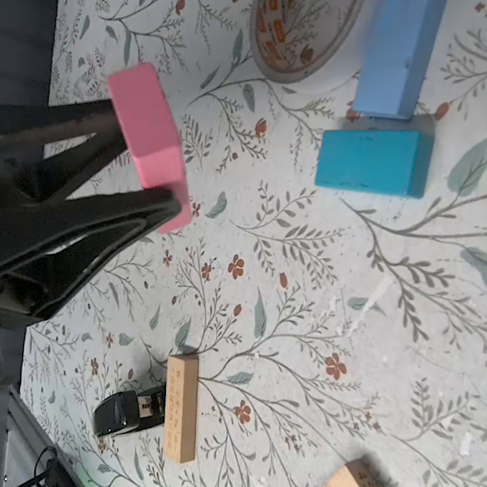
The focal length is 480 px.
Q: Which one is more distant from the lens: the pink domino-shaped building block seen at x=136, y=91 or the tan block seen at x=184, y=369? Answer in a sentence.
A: Comparing the pink domino-shaped building block seen at x=136, y=91 with the tan block seen at x=184, y=369, the object at greater depth is the tan block.
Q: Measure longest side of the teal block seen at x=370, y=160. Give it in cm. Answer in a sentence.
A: The actual length of the teal block seen at x=370, y=160 is close to 6.0 cm.
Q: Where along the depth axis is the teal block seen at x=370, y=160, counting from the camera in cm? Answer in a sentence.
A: Relative to the camera, the teal block seen at x=370, y=160 sits at a depth of 24.9 cm.
